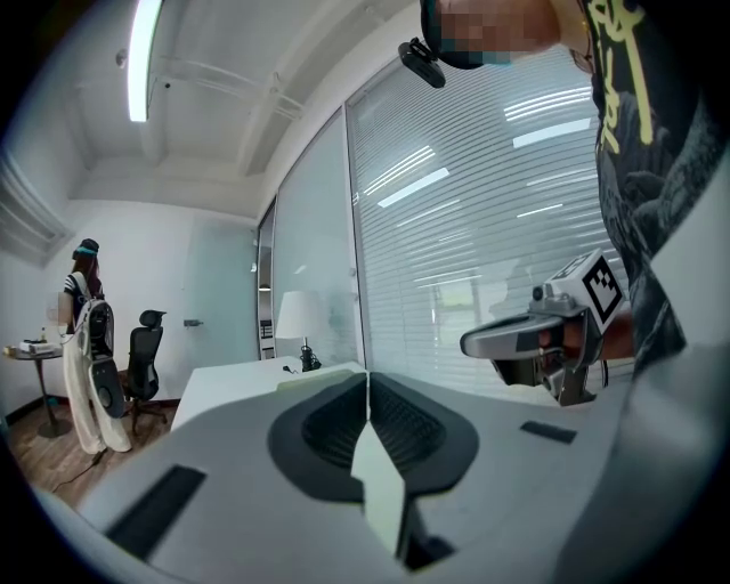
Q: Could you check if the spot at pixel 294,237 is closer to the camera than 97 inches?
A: yes
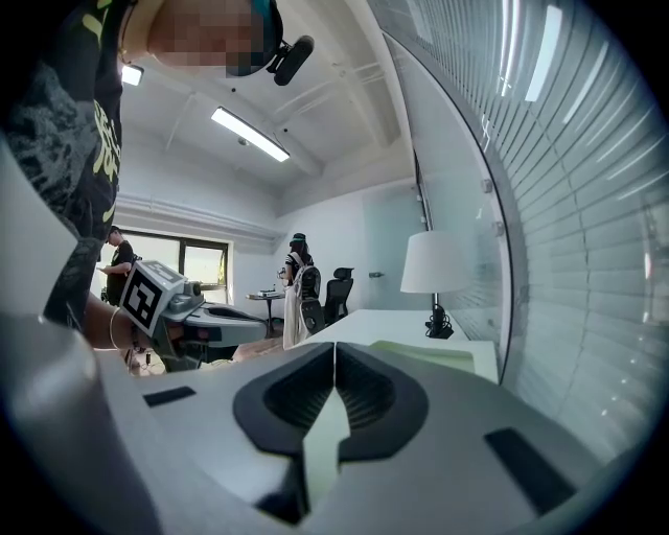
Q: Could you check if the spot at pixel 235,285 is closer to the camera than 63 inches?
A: no
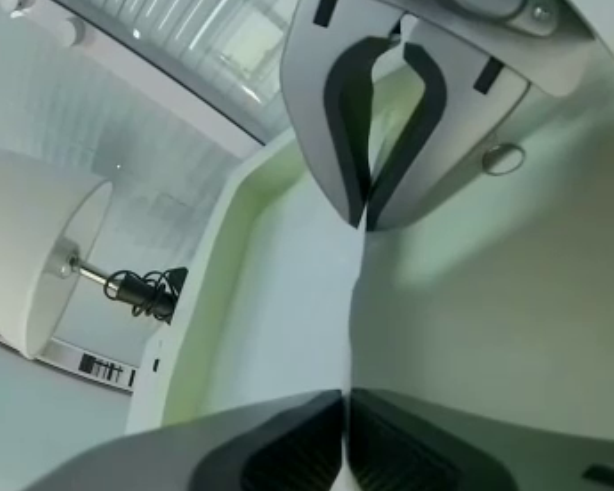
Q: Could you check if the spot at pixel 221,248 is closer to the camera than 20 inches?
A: yes
